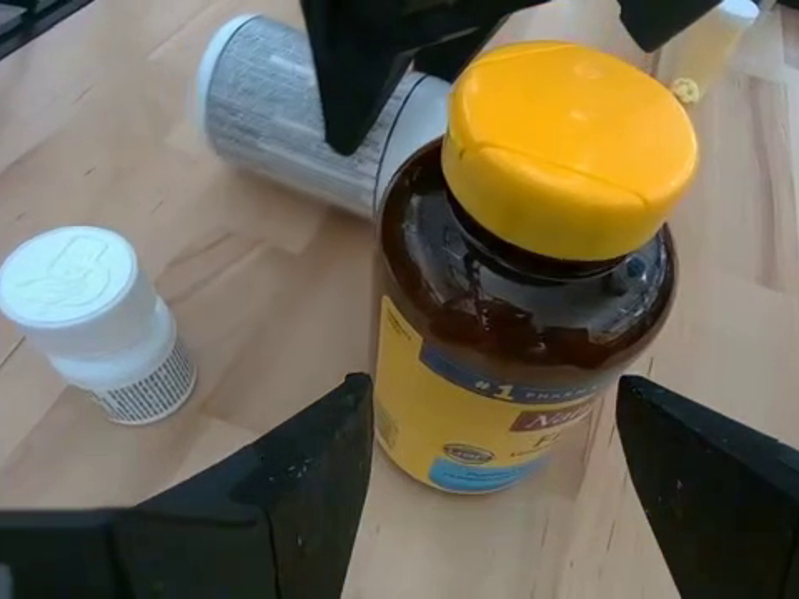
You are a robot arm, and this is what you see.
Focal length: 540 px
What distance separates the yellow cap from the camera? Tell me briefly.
Approximately 9.3 cm.

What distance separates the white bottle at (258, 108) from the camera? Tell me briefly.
Approximately 21.3 cm.

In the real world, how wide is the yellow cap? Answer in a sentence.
It measures about 4.4 cm.

